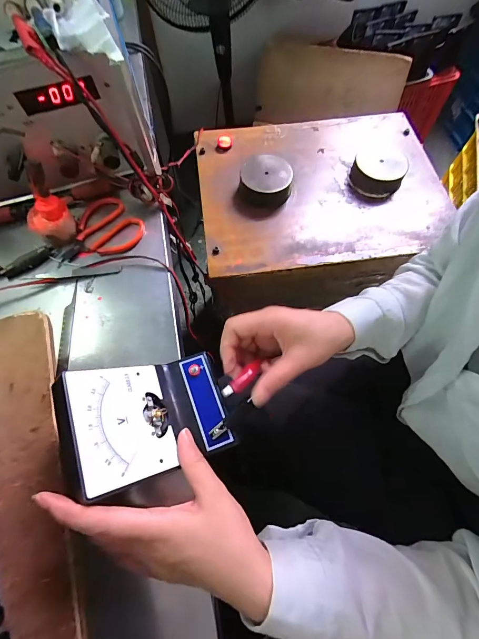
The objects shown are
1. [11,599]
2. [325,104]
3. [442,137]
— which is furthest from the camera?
[442,137]

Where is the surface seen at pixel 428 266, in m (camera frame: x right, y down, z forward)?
(0.231, -0.065, 0.382)

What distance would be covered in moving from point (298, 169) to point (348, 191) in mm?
111

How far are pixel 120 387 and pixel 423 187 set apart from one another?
628mm

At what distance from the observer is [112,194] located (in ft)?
1.424

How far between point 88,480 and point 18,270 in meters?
0.294

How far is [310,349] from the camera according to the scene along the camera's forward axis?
29.0 cm

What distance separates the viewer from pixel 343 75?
1058 mm

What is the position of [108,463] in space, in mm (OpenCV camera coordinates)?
(-94, 104, 225)

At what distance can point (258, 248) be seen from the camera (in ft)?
1.747

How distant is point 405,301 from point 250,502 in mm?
346

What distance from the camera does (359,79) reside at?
1.070m

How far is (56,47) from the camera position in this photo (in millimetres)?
276

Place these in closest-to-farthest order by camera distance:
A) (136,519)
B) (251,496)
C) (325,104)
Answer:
1. (136,519)
2. (251,496)
3. (325,104)

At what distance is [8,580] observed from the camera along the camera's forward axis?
0.258 m

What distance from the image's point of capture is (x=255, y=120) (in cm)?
116.9

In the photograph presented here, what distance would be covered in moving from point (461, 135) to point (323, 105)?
0.849 metres

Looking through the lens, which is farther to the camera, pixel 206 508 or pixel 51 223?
pixel 51 223

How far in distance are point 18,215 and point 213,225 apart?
28.1 cm

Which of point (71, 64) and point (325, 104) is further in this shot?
point (325, 104)

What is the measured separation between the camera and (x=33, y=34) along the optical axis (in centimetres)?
27.7

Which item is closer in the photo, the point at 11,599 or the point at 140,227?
the point at 11,599

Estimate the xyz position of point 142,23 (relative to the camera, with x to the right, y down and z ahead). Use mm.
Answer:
(-281, -860, 908)
